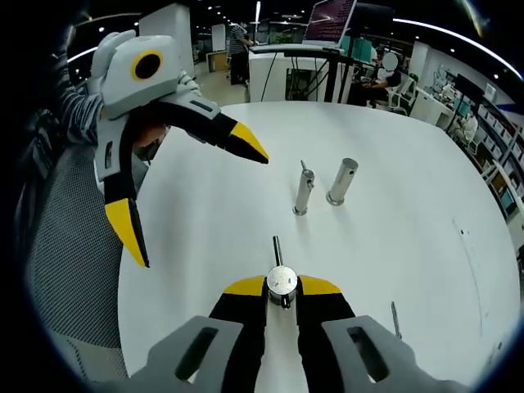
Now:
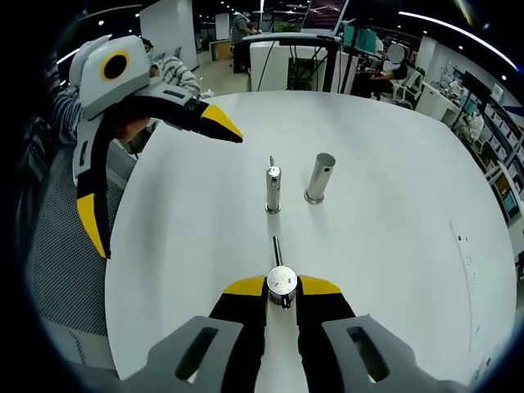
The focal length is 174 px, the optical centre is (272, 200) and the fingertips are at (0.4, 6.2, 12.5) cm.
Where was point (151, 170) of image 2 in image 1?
[164, 178]
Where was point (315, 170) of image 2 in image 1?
[340, 173]
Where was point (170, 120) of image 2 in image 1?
[195, 133]
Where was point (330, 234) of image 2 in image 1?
[353, 232]
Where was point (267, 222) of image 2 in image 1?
[296, 223]
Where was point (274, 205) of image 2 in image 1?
[302, 206]
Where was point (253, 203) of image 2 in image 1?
[273, 205]
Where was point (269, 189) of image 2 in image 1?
[302, 190]
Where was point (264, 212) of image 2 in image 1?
[291, 214]
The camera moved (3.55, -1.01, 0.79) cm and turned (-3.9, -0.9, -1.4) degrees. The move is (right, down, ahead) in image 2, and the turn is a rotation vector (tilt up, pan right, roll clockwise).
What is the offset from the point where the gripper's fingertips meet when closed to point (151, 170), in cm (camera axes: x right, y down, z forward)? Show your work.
Same point in image 1: (164, 178)
Lens distortion: too large to triangulate
Estimated depth ≈ 24.2 cm
Right of the camera ≈ -20.9 cm
Down from the camera ≈ -5.1 cm
Offset = (right, down, depth) - fingertips = (-20.9, -5.1, 24.2) - (0.4, 6.2, 12.5) = (-21.3, -11.3, 11.7) cm
Would closing now pinch that exact spot? no
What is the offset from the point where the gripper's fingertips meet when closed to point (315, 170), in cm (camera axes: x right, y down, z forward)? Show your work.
Same point in image 1: (340, 173)
Lens distortion: too large to triangulate
Estimated depth ≈ 17.3 cm
Right of the camera ≈ 4.4 cm
Down from the camera ≈ -3.1 cm
Offset = (right, down, depth) - fingertips = (4.4, -3.1, 17.3) - (0.4, 6.2, 12.5) = (4.0, -9.3, 4.8) cm
Would closing now pinch that exact spot? no
